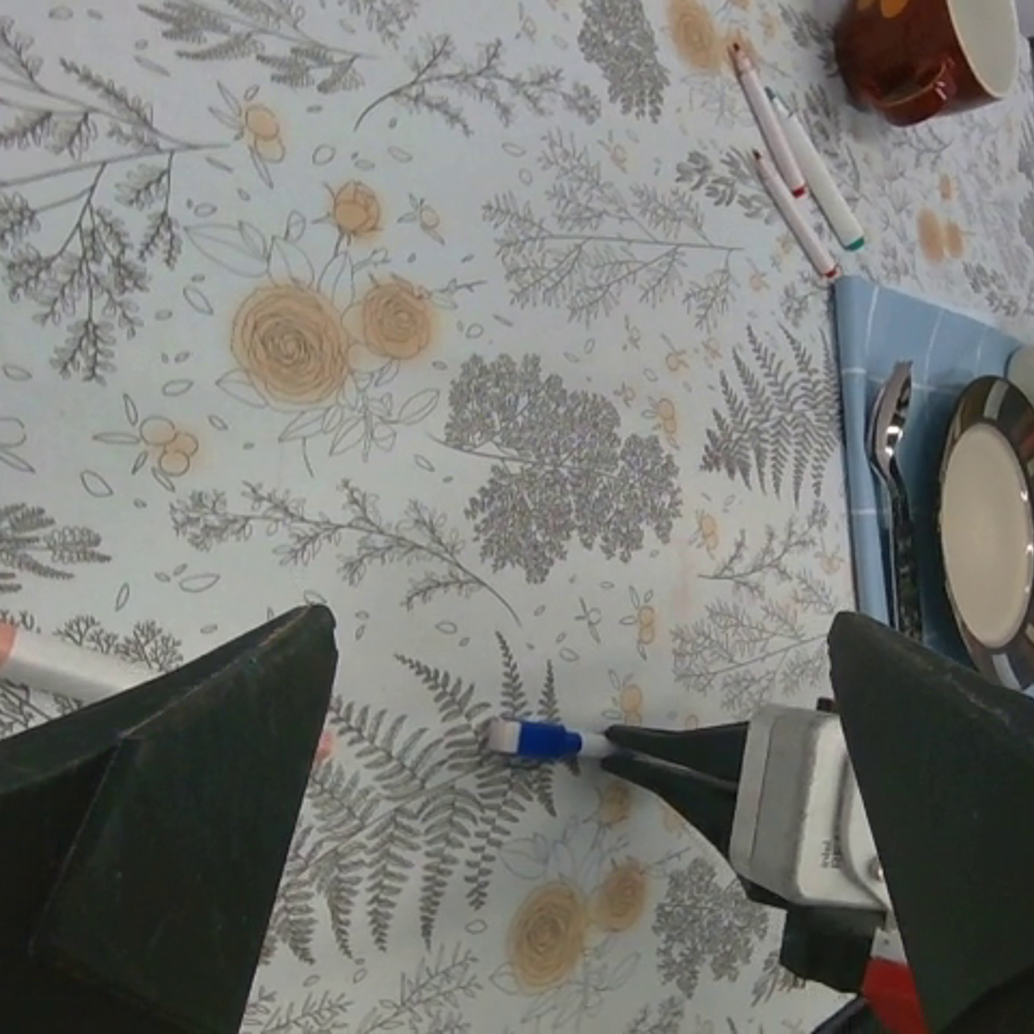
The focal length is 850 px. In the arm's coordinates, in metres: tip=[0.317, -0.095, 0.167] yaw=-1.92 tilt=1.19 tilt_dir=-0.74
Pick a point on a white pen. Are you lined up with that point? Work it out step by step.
White pen: pixel (828, 194)
Where the gripper would land if lowered vertically: (248, 636)
Error right in the image ≈ 0.312 m
Error up in the image ≈ 0.260 m
Image right, in the arm's axes = (cos(yaw), sin(yaw)) = (cos(-1.92), sin(-1.92)) = (-0.342, -0.940)
Image up, in the arm's axes = (-sin(yaw), cos(yaw)) = (0.940, -0.342)
Move = error right * image right + error up * image up = 0.312 * (-0.342, -0.940) + 0.260 * (0.940, -0.342) = (0.138, -0.382) m
New position = tip + move = (0.317, -0.095) + (0.138, -0.382) = (0.455, -0.477) m
Length of the move = sqrt(0.138^2 + (-0.382)^2) = 0.406 m
Lined up (within 0.02 m)? 0.406 >= 0.02, so no
